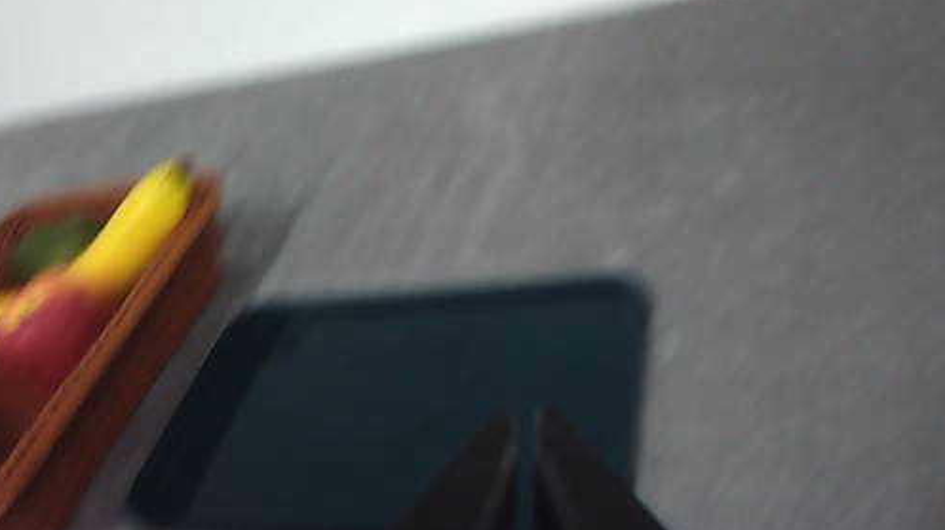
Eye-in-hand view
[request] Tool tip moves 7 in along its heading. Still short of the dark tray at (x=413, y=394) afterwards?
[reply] yes
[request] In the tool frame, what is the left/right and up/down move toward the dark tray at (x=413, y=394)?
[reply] left 2.2 in and down 6.8 in
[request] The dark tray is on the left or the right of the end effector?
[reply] left
